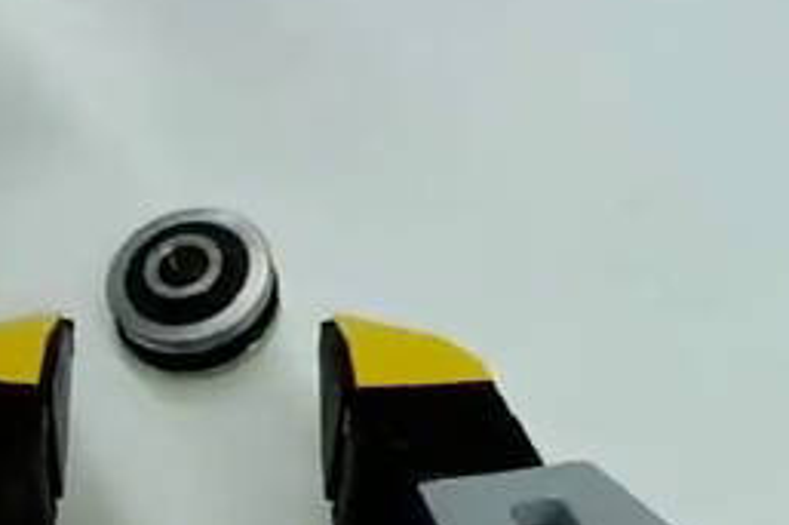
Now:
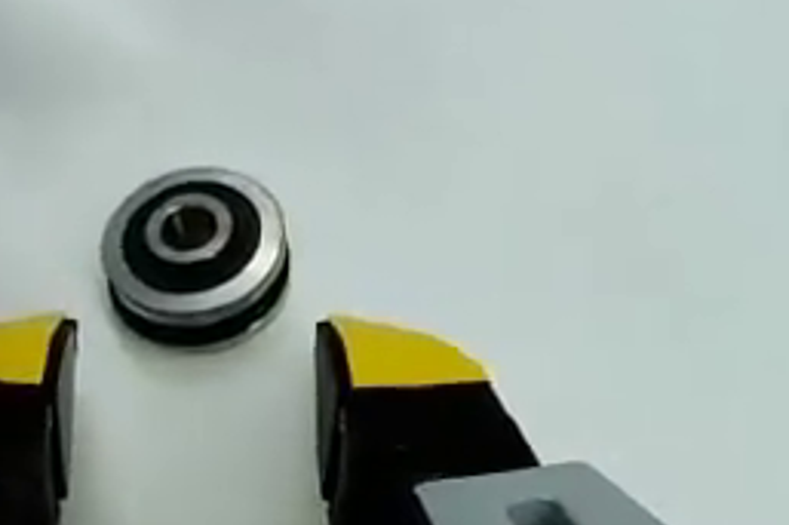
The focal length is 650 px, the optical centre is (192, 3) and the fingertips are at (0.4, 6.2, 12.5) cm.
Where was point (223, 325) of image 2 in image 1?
[219, 351]
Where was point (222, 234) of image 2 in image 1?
[214, 269]
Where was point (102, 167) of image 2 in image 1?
[99, 210]
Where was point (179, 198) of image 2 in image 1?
[173, 238]
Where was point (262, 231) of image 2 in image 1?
[251, 264]
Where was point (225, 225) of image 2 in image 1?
[216, 261]
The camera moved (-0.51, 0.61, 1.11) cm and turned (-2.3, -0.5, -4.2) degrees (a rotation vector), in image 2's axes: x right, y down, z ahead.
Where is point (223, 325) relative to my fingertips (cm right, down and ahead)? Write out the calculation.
In image 1: (219, 351)
Lens distortion: too large to triangulate
Estimated depth ~ 12.7 cm
Right of the camera ~ 0.7 cm
Down from the camera ~ 6.9 cm
From the fingertips = (right, down, depth) - fingertips = (0.7, 6.9, 12.7) - (0.4, 6.2, 12.5) = (0.3, 0.7, 0.2) cm
If I closed now, would that point be between the fingertips? yes
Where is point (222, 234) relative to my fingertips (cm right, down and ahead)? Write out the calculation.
In image 1: (214, 269)
Lens distortion: too large to triangulate
Estimated depth ~ 13.4 cm
Right of the camera ~ 0.6 cm
Down from the camera ~ 5.0 cm
From the fingertips = (right, down, depth) - fingertips = (0.6, 5.0, 13.4) - (0.4, 6.2, 12.5) = (0.2, -1.2, 0.9) cm
If I closed now, would that point be between the fingertips? maybe
